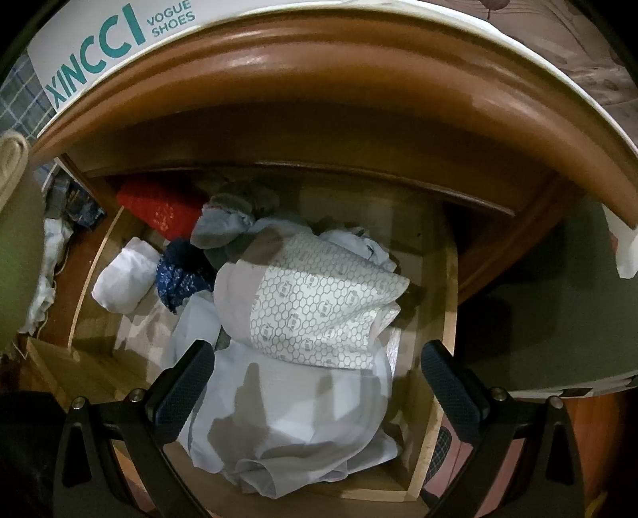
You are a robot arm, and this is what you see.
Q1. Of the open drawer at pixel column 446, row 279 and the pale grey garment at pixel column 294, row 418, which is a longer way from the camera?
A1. the open drawer

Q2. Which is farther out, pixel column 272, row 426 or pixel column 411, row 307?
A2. pixel column 411, row 307

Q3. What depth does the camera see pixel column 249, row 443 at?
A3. approx. 129 millimetres

